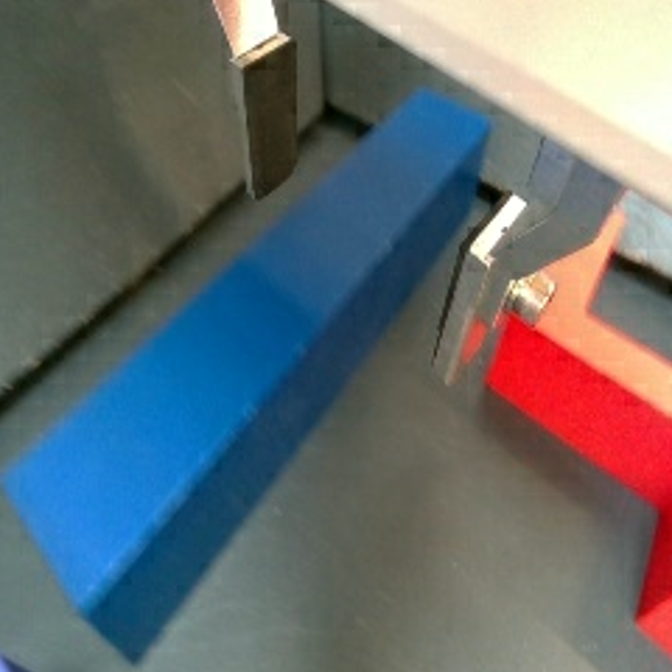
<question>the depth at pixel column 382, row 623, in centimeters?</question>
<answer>12.4</answer>
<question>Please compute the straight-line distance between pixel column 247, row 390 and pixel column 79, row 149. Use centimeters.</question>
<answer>11.5</answer>
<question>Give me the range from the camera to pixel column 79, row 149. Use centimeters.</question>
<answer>17.0</answer>
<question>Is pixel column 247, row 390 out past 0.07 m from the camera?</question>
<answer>yes</answer>
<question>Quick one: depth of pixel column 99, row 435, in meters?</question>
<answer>0.110</answer>
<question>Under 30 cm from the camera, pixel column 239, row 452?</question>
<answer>yes</answer>
